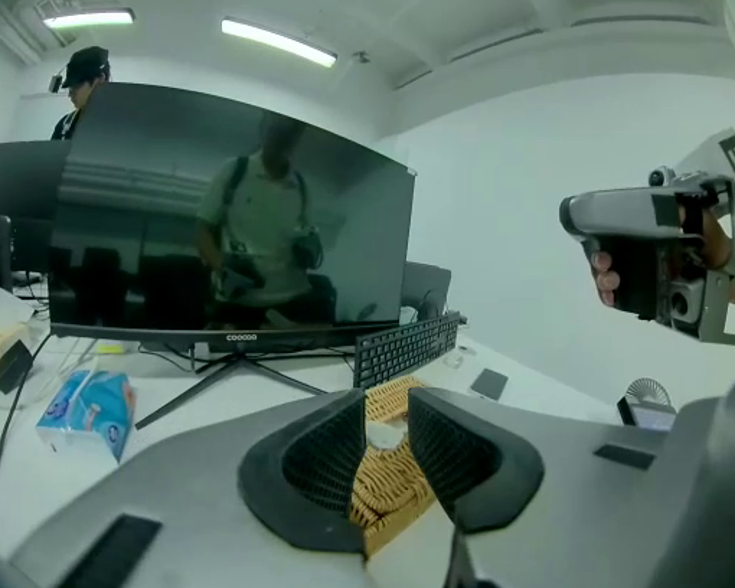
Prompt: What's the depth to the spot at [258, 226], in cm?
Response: Roughly 29 centimetres.

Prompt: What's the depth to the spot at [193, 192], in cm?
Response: Roughly 23 centimetres.

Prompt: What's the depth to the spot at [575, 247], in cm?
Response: Roughly 92 centimetres.

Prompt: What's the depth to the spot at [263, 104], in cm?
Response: Roughly 191 centimetres.

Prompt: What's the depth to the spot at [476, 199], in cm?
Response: Roughly 148 centimetres.

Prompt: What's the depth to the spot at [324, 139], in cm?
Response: Roughly 31 centimetres.

